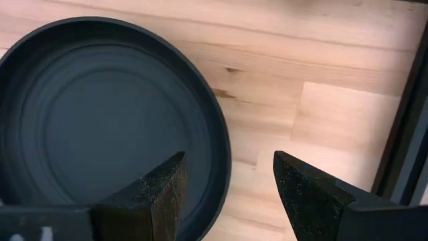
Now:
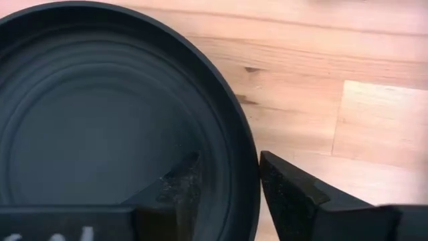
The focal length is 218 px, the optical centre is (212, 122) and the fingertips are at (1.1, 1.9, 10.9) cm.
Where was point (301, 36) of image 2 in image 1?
[273, 44]
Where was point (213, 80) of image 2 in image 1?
[198, 82]
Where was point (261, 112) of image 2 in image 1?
[238, 104]
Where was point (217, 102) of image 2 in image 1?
[202, 96]
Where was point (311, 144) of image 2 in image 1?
[275, 130]
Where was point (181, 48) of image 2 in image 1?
[172, 54]
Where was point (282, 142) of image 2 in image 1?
[253, 128]
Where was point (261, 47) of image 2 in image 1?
[240, 52]
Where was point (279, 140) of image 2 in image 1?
[251, 127]
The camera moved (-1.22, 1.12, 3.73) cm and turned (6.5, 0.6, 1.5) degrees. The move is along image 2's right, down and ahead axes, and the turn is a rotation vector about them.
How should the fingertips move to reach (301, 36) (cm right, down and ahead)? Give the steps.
Match in image 1: (273, 44)
Lens distortion: small
Without the rotation = (273, 44) rotated by (-6.5, -0.6, -1.5) degrees = (267, 70)
Parallax in x = 267 - 301 = -34 px
Pixels from centre = 267 - 212 = 55 px
Depth = (focal length · move right - pixels from centre · move ahead) / parallax = (218 · (-1.22) - 55 · 3.73) / (-34) = (-265.96 - 205.15) / (-34) = -471.11 / (-34) = 13.9 cm
Right of the camera = (x - centre x) · depth / focal length = (301 - 212) · 13.9 / 218 = 5.7 cm
Down from the camera = (y - centre y) · depth / focal length = (36 - 122) · 13.9 / 218 = -5.5 cm
From the fingertips = (right, down, depth) - fingertips = (5.7, -5.5, 13.9) - (1.1, 1.9, 10.9) = (4.6, -7.4, 3.0) cm
If I closed now, would that point be between the fingertips? no
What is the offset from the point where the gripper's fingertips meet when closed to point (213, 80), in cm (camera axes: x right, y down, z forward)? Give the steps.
Match in image 1: (198, 82)
Lens distortion: small
Without the rotation = (198, 82) rotated by (-6.5, -0.6, -1.5) degrees = (195, 108)
Parallax in y = 108 - 80 = 28 px
Pixels from centre = 108 - 122 = -14 px
Depth = (focal length · move down - pixels from centre · move ahead) / parallax = (218 · 1.12 - (-14) · 3.73) / 28 = (244.16 - (-52.22)) / 28 = 296.38 / 28 = 10.6 cm
Right of the camera = (x - centre x) · depth / focal length = (213 - 212) · 10.6 / 218 = 0.0 cm
Down from the camera = (y - centre y) · depth / focal length = (80 - 122) · 10.6 / 218 = -2.0 cm
From the fingertips = (right, down, depth) - fingertips = (0.0, -2.0, 10.6) - (1.1, 1.9, 10.9) = (-1.1, -3.9, -0.3) cm
If I closed now, would that point be between the fingertips? no
